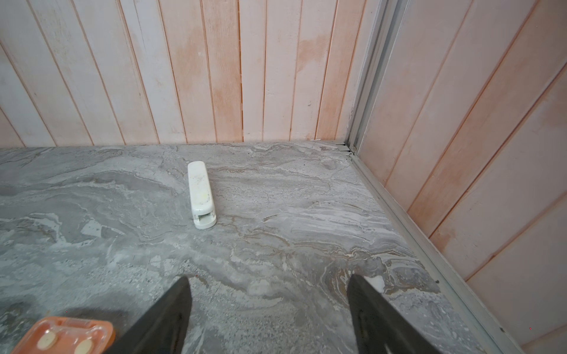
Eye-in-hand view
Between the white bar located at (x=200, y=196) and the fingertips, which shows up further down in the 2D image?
the fingertips
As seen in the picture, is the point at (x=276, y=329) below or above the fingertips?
below
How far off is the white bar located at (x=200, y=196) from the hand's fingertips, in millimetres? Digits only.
205
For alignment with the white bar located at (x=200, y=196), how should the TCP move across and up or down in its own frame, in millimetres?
left: 100, then down: 59
